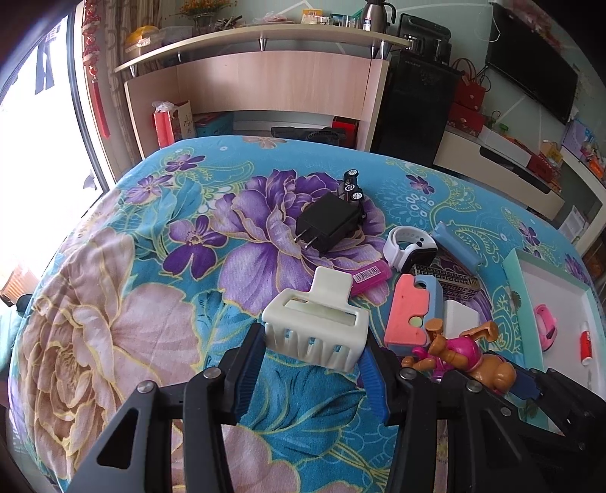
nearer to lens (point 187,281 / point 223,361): point 223,361
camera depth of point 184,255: 19.7 centimeters
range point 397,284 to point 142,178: 37.8 centimeters
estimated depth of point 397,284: 18.7 centimeters
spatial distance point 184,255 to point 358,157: 29.5 centimeters
